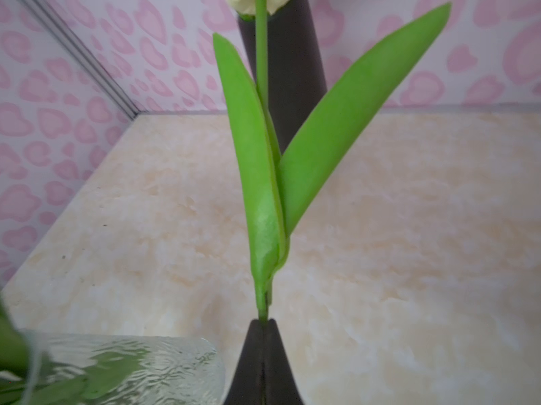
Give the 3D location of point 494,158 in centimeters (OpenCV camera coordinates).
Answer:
(28.0, -5.2, 29.7)

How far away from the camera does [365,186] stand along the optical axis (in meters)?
0.33

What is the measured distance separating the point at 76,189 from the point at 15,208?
0.436 ft

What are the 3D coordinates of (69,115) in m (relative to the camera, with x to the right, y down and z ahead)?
(-0.551, -0.223, 0.600)

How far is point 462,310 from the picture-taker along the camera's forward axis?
0.766ft

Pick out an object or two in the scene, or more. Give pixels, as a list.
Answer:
- white tulip [265,176]

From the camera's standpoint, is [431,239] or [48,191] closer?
[431,239]

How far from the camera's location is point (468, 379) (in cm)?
20.8

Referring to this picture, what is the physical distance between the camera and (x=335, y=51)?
374 mm

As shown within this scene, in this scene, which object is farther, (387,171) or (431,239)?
(387,171)

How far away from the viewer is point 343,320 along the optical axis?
0.849ft

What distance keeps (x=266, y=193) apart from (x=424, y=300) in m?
0.25

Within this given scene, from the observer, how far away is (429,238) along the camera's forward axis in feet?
0.90

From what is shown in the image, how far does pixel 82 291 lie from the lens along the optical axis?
40.1 centimetres

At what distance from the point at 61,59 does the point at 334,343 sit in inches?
33.22

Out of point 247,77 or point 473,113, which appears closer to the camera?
point 247,77

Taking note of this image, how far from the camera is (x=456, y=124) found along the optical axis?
1.109ft

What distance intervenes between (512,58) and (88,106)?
2.961 feet
